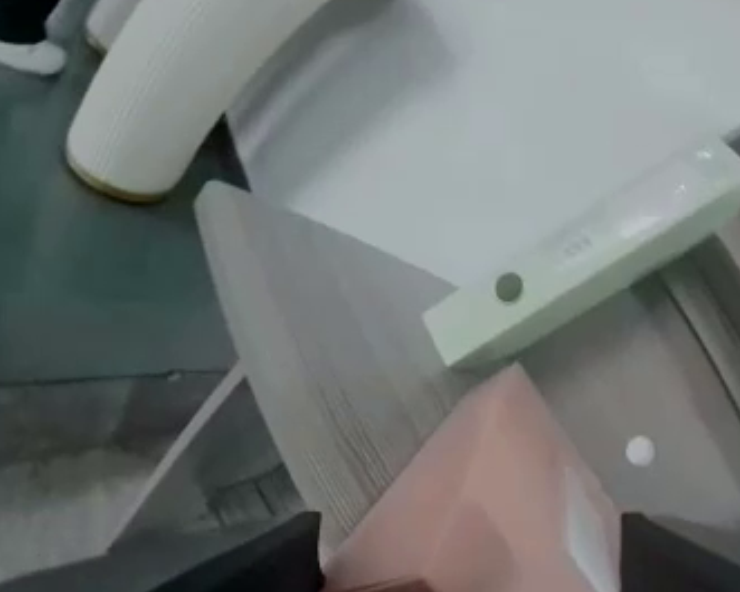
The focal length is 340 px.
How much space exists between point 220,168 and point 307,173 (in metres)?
0.370

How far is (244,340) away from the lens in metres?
0.155

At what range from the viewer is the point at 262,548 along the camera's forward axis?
0.206 ft

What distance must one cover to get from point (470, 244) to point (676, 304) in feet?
1.172

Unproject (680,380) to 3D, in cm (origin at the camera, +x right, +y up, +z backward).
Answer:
(44.9, -11.2, -34.7)

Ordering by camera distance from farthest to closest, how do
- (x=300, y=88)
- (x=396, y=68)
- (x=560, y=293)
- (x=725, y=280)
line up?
(x=300, y=88)
(x=396, y=68)
(x=725, y=280)
(x=560, y=293)

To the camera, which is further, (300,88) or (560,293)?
(300,88)

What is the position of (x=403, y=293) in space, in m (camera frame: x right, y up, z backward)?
(0.031, 0.003, -0.327)

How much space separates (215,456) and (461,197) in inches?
21.56

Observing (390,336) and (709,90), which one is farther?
(709,90)

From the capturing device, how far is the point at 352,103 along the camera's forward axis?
79.7cm

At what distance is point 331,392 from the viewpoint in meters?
0.165

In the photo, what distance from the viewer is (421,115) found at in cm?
68.2

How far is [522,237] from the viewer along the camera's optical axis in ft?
1.745

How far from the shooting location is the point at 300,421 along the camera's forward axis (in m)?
0.142

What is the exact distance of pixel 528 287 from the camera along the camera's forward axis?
0.854 ft

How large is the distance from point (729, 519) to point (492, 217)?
26.10 inches

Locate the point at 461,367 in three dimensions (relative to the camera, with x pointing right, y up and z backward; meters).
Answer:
(0.086, -0.068, -0.309)

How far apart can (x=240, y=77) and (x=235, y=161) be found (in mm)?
376

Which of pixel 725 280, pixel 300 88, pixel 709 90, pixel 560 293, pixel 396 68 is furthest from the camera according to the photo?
pixel 300 88

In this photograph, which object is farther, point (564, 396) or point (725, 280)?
point (564, 396)

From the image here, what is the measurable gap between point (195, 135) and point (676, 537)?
3.034ft

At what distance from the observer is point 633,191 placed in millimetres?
222
